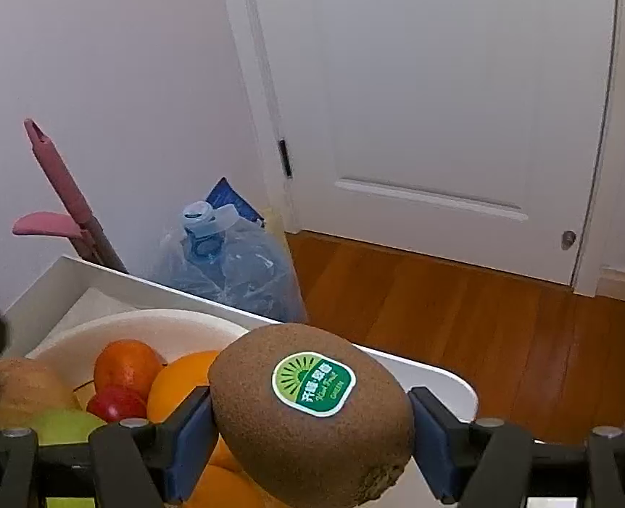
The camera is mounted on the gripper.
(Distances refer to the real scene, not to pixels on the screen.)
Q: For the log: distance between the point at (34, 328) and the point at (496, 437)? A rough figure will do. Say it as you would aloud.
A: Three hundred seven millimetres.
Q: Of the point at (34, 328) and the point at (568, 95), which one is farther from the camera?
A: The point at (568, 95).
Q: How far from the camera would you say the point at (612, 79) is? A rough figure will do. Say it as you would aloud.
A: Eight hundred sixty-four millimetres.
Q: Which object lies further away from the lens, the point at (332, 57) or the point at (496, 437)?
A: The point at (332, 57).
Q: Answer this for the image: the point at (444, 144) closer to the camera than the point at (599, 143)?
A: No.
Q: Using depth, how far is the point at (599, 143) from the point at (332, 57)? A rough figure will do. Say it as you would aloud.
A: Five hundred ninety-seven millimetres.
